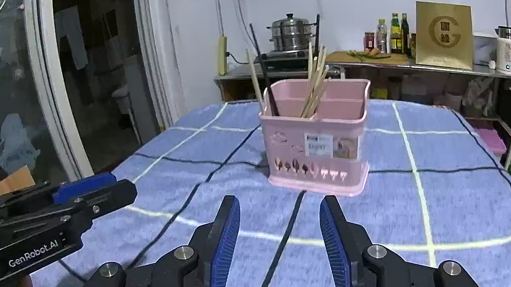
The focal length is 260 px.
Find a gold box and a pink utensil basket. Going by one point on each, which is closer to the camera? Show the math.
Gold box: at (443, 24), depth ≈ 91.5 cm
Pink utensil basket: at (315, 153), depth ≈ 34.1 cm
Comparison: 34.1 < 91.5
Answer: pink utensil basket
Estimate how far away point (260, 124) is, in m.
0.62
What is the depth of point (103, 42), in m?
2.48
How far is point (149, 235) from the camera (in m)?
0.30
